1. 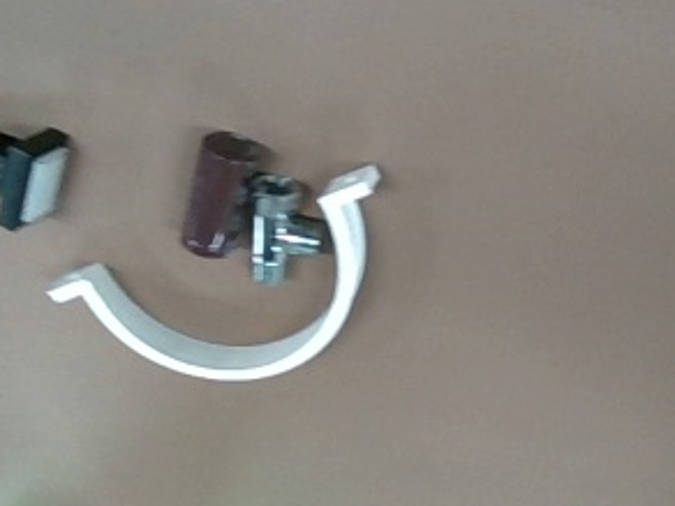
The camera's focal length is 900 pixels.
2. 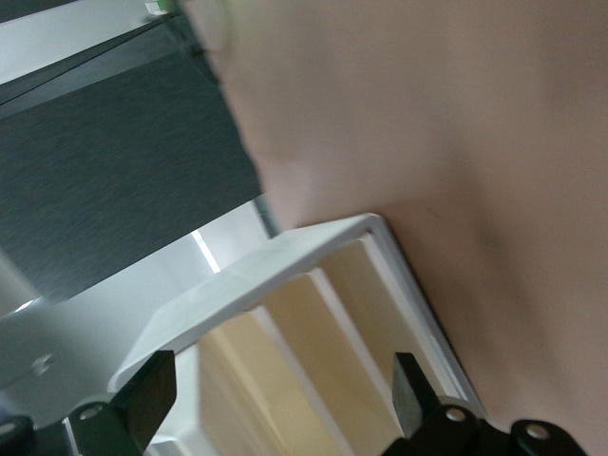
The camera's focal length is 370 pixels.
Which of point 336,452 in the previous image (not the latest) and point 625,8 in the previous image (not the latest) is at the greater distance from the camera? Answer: point 336,452 in the previous image (not the latest)
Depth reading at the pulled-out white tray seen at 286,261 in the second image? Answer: approximately 0.378 m
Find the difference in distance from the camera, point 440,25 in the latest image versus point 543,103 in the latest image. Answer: approximately 0.029 m
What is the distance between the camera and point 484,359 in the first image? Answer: approximately 0.504 m
